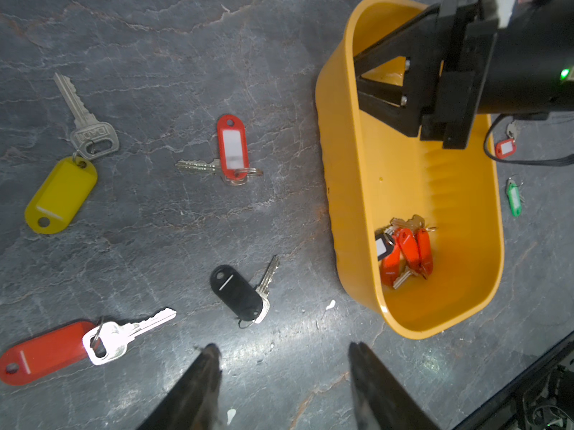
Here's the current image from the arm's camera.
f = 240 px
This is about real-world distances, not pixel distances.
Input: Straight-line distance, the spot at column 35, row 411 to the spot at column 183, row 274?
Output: Around 10.8 cm.
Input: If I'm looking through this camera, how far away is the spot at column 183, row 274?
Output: Around 17.7 cm.
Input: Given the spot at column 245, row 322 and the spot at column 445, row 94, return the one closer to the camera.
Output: The spot at column 445, row 94.
